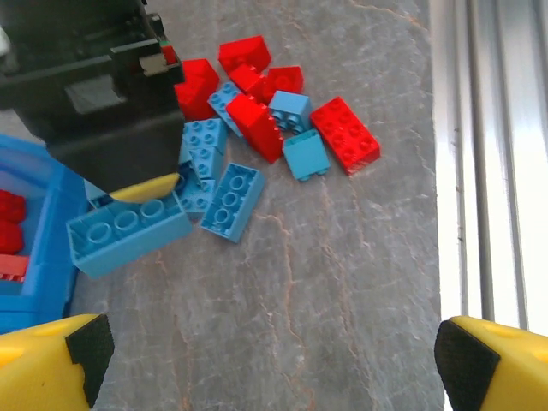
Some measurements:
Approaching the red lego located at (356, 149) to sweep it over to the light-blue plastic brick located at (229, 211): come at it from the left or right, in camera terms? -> right
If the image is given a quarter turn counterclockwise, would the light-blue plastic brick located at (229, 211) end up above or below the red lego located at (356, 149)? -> below
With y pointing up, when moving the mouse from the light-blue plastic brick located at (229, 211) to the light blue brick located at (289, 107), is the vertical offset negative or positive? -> positive
